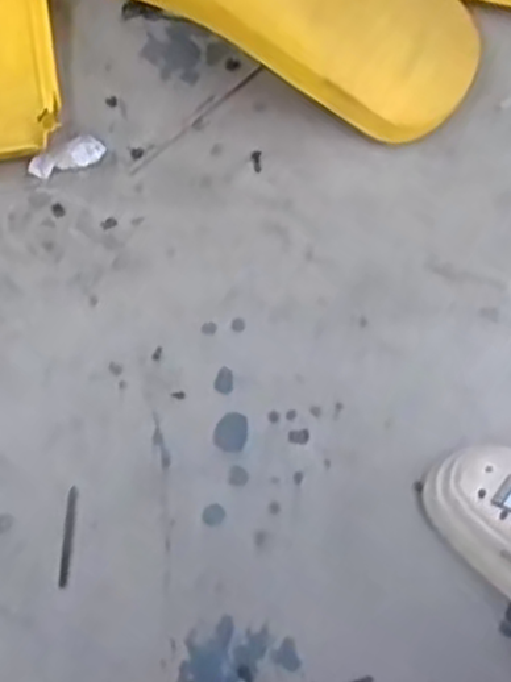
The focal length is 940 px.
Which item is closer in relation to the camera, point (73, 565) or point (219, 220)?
point (73, 565)

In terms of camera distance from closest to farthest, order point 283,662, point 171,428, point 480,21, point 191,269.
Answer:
point 283,662, point 171,428, point 191,269, point 480,21

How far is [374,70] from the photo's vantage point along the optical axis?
3.539 ft

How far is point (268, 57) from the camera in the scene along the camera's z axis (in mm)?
1059

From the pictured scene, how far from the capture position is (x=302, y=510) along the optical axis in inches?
34.27

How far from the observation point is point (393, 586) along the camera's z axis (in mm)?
841

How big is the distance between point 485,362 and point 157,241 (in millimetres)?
366

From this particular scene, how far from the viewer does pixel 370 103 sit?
1076mm

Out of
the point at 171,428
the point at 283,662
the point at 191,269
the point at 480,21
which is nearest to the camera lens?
the point at 283,662

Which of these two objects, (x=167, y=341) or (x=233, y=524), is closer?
(x=233, y=524)

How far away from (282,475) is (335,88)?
450 millimetres

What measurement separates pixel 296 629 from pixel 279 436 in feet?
0.61

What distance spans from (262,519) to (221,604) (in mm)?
88

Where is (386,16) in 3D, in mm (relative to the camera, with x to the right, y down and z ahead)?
(146, -366, 1090)

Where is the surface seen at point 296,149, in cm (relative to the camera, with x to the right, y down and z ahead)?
(4.7, -22.4, 111.8)

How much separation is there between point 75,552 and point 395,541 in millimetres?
292

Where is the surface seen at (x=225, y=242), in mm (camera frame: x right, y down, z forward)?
(-34, -107, 1032)

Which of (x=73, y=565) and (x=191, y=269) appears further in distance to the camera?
(x=191, y=269)

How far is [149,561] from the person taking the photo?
834mm

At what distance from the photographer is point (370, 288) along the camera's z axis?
1009 mm

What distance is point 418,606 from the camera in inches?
32.78

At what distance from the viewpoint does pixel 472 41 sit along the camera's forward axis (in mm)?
1187

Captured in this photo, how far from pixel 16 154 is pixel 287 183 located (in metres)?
0.31
